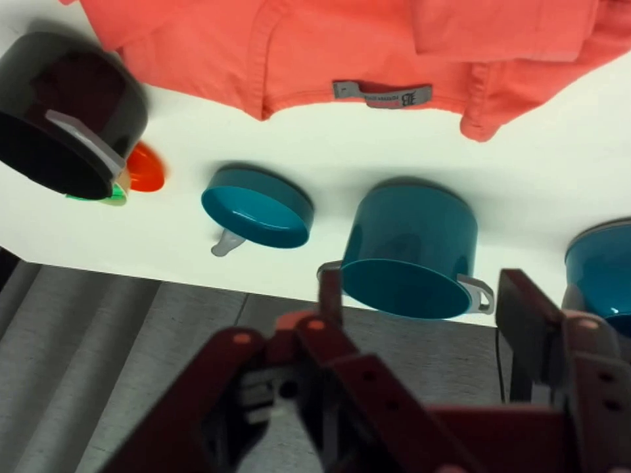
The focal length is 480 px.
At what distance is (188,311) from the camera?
108.6 centimetres

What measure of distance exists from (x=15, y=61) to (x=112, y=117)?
73mm

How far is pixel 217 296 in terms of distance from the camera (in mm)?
1112

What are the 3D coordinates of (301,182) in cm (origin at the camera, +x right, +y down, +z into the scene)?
(-1.4, -5.3, 47.0)

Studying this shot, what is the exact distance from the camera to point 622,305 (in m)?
0.382

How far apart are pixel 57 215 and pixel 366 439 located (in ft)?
2.513

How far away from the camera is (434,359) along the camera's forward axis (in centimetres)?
96.1

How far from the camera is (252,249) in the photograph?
64.7cm

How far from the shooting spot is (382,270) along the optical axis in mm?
460

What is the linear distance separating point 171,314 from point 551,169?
0.908 m

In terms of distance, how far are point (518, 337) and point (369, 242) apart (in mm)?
256

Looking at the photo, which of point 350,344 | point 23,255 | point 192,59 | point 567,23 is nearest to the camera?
point 350,344

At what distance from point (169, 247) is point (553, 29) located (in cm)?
60.6

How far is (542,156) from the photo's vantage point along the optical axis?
353 mm

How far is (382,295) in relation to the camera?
46.5cm

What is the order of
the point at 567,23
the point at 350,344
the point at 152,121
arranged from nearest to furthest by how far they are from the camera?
1. the point at 350,344
2. the point at 567,23
3. the point at 152,121

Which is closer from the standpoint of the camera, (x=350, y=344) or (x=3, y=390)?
(x=350, y=344)

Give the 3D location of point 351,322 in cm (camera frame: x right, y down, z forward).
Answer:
(7.7, 18.4, 102.5)

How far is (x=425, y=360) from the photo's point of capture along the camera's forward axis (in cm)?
96.3

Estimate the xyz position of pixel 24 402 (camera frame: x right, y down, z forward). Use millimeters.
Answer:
(-621, 355, 1044)

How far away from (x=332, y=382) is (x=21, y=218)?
2.757 ft

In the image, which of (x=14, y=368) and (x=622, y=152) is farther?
(x=14, y=368)
